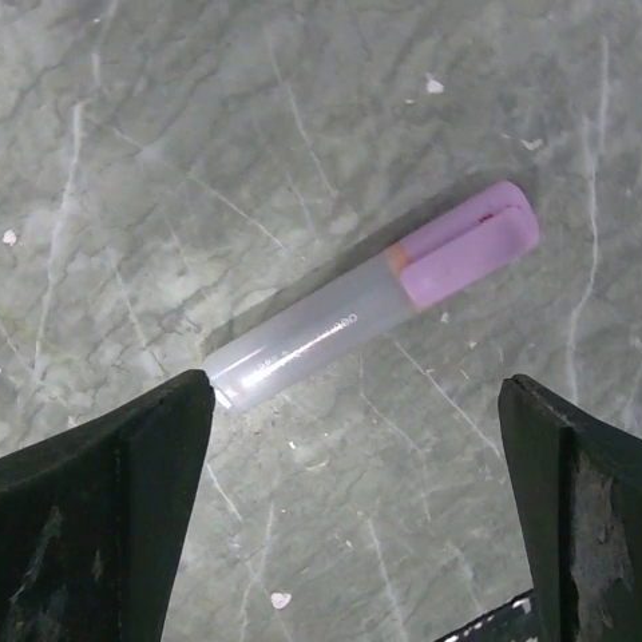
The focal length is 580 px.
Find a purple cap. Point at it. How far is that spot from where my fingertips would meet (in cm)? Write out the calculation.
Where the fingertips would meet: pixel (355, 391), depth ≈ 14.9 cm
Purple cap: pixel (472, 241), depth ≈ 17.4 cm
Ahead = object depth − fingertip depth = 17.4 − 14.9 = 2.5 cm
Right of the fingertips ≈ 3.4 cm
Down from the fingertips ≈ -4.2 cm
Total distance = √(ahead² + right² + down²) = √(2.5² + 3.4² + (-4.2)²) = 6.0 cm
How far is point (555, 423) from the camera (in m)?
0.104
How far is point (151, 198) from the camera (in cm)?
17.3
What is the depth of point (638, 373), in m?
0.222
